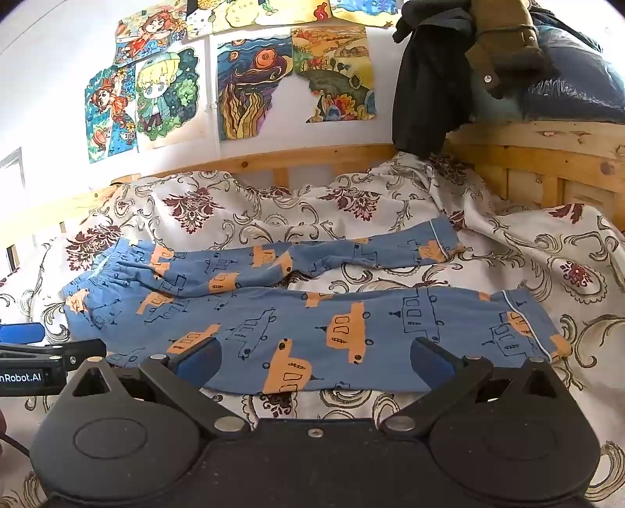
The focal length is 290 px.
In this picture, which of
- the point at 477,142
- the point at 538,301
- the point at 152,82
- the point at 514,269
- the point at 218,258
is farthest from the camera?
the point at 152,82

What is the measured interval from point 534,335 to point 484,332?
56 mm

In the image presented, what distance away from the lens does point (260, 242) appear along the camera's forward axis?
1.925 feet

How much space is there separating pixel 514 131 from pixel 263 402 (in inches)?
28.59

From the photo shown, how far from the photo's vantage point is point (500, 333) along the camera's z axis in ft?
0.821

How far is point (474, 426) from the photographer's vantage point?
0.050 meters

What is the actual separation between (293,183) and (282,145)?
0.464 ft

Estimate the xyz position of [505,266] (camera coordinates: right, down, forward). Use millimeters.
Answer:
(266, -5, 352)

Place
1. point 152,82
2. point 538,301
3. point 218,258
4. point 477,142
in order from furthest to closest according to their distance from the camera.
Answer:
point 152,82 → point 477,142 → point 218,258 → point 538,301

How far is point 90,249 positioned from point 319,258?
0.433 meters

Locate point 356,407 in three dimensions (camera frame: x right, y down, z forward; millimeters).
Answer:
(31, 106, 207)

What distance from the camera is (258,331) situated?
1.060 feet

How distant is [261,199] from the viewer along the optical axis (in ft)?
2.177

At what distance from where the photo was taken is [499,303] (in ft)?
0.971

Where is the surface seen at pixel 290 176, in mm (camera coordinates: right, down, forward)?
(-83, -292, 883)

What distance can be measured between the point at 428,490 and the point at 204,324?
359 millimetres

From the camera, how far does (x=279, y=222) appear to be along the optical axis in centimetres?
63.7

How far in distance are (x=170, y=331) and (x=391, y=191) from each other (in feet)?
1.857

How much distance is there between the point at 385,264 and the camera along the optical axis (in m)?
0.451

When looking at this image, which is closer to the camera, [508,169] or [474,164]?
[508,169]

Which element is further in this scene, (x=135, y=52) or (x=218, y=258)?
(x=135, y=52)

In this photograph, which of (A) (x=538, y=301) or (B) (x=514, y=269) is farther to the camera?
(B) (x=514, y=269)

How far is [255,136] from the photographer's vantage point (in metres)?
0.881
